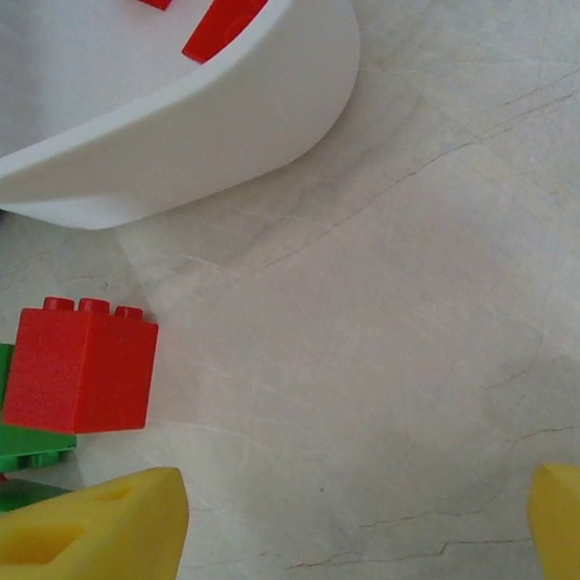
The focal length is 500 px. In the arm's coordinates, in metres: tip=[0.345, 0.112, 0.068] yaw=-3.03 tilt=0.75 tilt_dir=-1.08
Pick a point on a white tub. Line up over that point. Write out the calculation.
White tub: at (204, 126)
Spot straight below the gripper: (417, 465)
Offset right in the picture ≈ -0.042 m
Offset up in the picture ≈ 0.089 m
Picture right, in the arm's axes = (cos(yaw), sin(yaw)) = (cos(-3.03), sin(-3.03)) = (-0.994, -0.111)
Picture up, in the arm's axes = (-sin(yaw), cos(yaw)) = (0.111, -0.994)
Move = offset right × picture right + offset up × picture up = -0.042 × (-0.994, -0.111) + 0.089 × (0.111, -0.994) = (0.052, -0.084) m
Target = tip + move = (0.345, 0.112) + (0.052, -0.084) = (0.397, 0.028) m
Length of the move = √(0.052² + (-0.084)²) = 0.099 m
Already lined up (within 0.02 m)? 0.099 ≥ 0.02, so no
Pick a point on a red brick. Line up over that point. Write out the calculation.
Red brick: at (80, 367)
Spot straight below the gripper: (417, 465)
Offset right in the picture ≈ -0.097 m
Offset up in the picture ≈ 0.030 m
Picture right, in the arm's axes = (cos(yaw), sin(yaw)) = (cos(-3.03), sin(-3.03)) = (-0.994, -0.111)
Picture up, in the arm's axes = (-sin(yaw), cos(yaw)) = (0.111, -0.994)
Move = offset right × picture right + offset up × picture up = -0.097 × (-0.994, -0.111) + 0.030 × (0.111, -0.994) = (0.100, -0.019) m
Target = tip + move = (0.345, 0.112) + (0.100, -0.019) = (0.445, 0.093) m
Length of the move = √(0.100² + (-0.019)²) = 0.102 m
Already lined up (within 0.02 m)? 0.102 ≥ 0.02, so no
